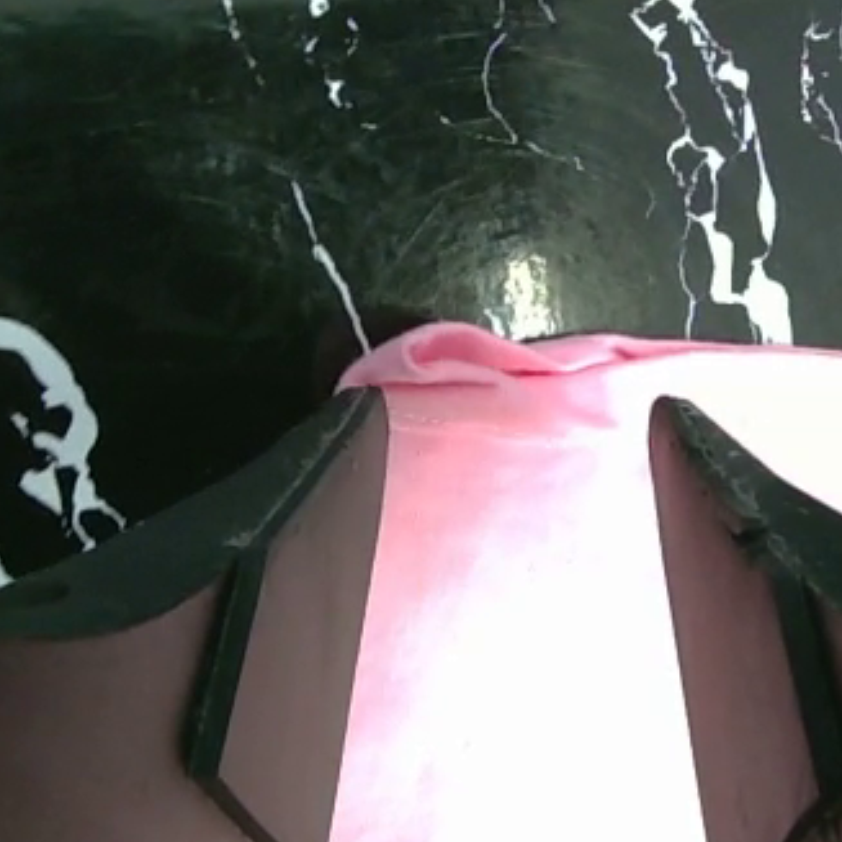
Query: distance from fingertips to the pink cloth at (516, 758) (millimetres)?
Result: 68
